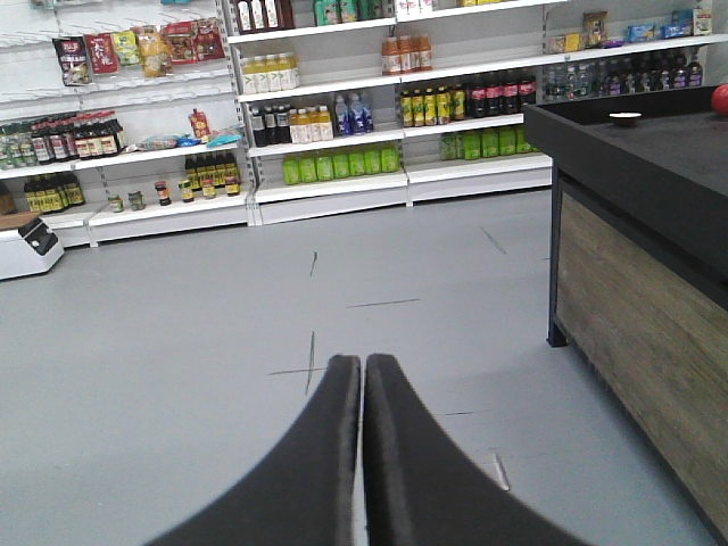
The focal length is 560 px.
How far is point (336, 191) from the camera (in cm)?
327.2
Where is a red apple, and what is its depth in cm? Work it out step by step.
Pixel: (719, 99)
Edge pixels: (719, 85), (719, 114)
Apparent size = 114 - 85 = 29 px
True size ≈ 7.3 cm
Depth = focal length * true size / apparent size = 560 * 7.3 / 29 = 141.0 cm
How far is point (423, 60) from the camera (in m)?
3.225
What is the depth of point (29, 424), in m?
1.747
